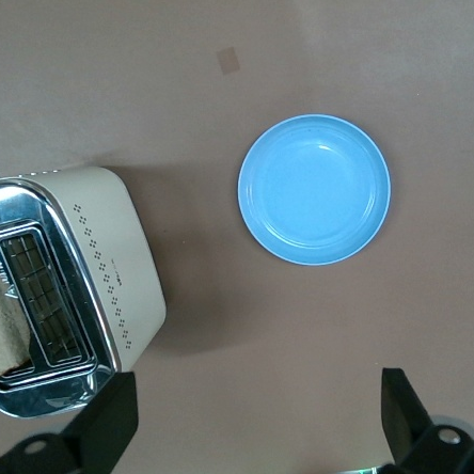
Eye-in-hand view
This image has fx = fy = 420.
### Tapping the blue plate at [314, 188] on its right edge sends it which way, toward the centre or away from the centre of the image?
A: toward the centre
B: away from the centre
A: toward the centre

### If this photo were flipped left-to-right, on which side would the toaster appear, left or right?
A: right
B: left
A: right

